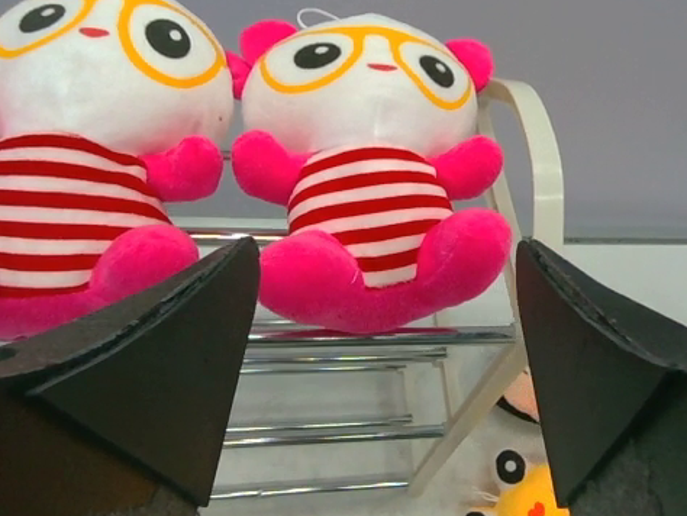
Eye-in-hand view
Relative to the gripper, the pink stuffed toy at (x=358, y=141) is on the left.
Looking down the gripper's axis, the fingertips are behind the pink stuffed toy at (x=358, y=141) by 99 mm.
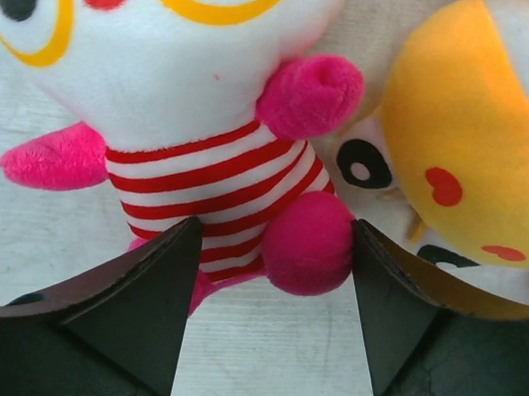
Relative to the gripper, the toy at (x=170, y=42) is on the left.
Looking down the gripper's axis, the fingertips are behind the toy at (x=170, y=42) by 8 mm.
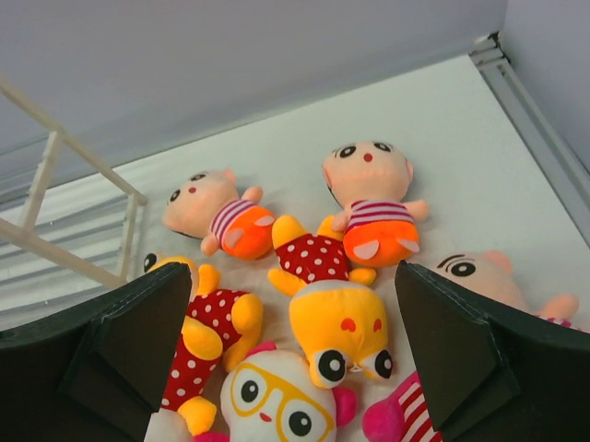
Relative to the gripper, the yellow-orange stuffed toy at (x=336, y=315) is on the right.
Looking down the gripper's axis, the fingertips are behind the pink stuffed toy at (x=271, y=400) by 7 mm.
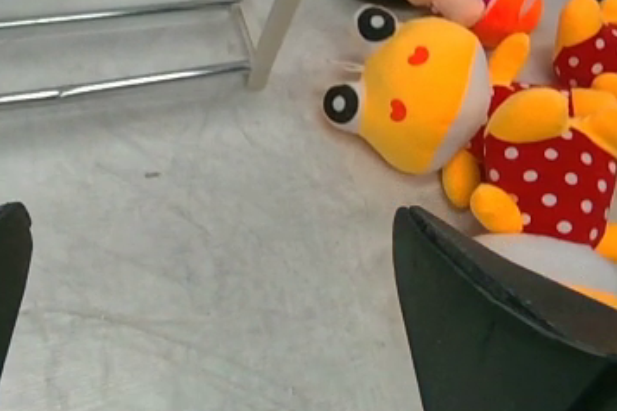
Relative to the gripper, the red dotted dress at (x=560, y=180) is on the right.
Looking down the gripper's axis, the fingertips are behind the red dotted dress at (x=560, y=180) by 174 mm.
